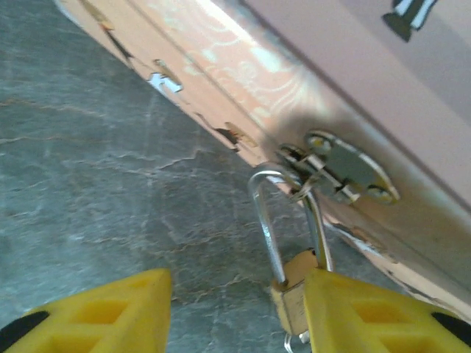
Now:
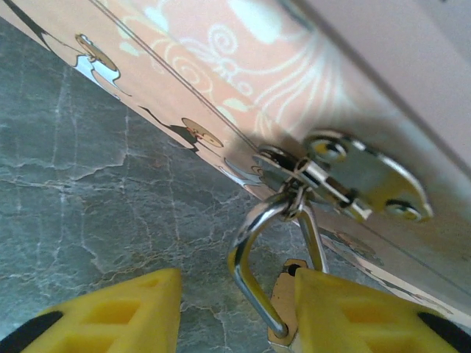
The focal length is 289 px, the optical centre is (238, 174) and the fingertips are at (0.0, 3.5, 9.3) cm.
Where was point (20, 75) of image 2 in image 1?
[125, 89]
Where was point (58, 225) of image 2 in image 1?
[146, 203]
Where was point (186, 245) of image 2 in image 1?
[243, 227]
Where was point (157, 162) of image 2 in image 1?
[220, 157]
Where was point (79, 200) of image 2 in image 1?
[161, 184]
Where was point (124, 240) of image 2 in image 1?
[194, 218]
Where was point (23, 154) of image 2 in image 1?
[124, 148]
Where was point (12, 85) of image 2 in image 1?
[119, 97]
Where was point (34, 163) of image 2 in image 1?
[131, 155]
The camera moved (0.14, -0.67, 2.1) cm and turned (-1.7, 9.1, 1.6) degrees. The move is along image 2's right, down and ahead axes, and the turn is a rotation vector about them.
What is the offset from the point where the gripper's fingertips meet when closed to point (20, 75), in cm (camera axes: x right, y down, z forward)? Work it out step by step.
In image 1: (125, 89)
Lens distortion: small
With the camera's turn undone = (125, 89) rotated by (1.7, -9.1, -1.6) degrees = (64, 76)
Disparity in x = 64 - 20 = 44 px
Pixels from centre = 64 - 238 = -174 px
Depth = (focal length · move right - pixels from centre · move ahead) / disparity = (289 · 0.14 - (-174) · 2.1) / 44 = (40.46 - (-365.4)) / 44 = 405.86 / 44 = 9.2 cm
Right of the camera = (x - centre x) · depth / focal length = (20 - 238) · 9.2 / 289 = -6.9 cm
Down from the camera = (y - centre y) · depth / focal length = (75 - 174) · 9.2 / 289 = -3.2 cm
From the fingertips = (right, down, depth) - fingertips = (-6.9, -3.2, 9.2) - (0.0, 3.5, 9.3) = (-6.9, -6.7, -0.1) cm
If I closed now, would that point be between the fingertips? no
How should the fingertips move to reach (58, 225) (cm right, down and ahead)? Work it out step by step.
In image 1: (146, 203)
Lens distortion: small
With the camera's turn undone = (146, 203) rotated by (1.7, -9.1, -1.6) degrees = (93, 199)
Disparity in x = 93 - 58 = 35 px
Pixels from centre = 93 - 238 = -145 px
Depth = (focal length · move right - pixels from centre · move ahead) / disparity = (289 · 0.14 - (-145) · 2.1) / 35 = (40.46 - (-304.5)) / 35 = 344.96 / 35 = 9.9 cm
Right of the camera = (x - centre x) · depth / focal length = (58 - 238) · 9.9 / 289 = -6.2 cm
Down from the camera = (y - centre y) · depth / focal length = (225 - 174) · 9.9 / 289 = 1.7 cm
From the fingertips = (right, down, depth) - fingertips = (-6.2, 1.7, 9.9) - (0.0, 3.5, 9.3) = (-6.2, -1.8, 0.6) cm
If I closed now, would that point be between the fingertips? no
